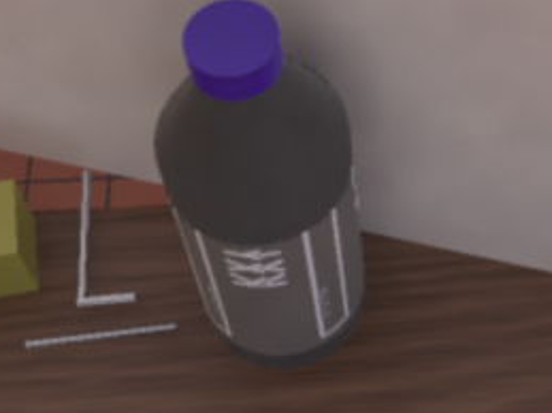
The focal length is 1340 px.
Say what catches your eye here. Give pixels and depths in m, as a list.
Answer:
- bottle [263, 190]: 0.436 m
- hex key [84, 254]: 0.582 m

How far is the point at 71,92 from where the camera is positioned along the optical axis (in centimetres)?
55.0

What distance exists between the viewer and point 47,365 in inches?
22.24

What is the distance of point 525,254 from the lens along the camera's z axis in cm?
55.5

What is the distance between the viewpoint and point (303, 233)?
0.458 m
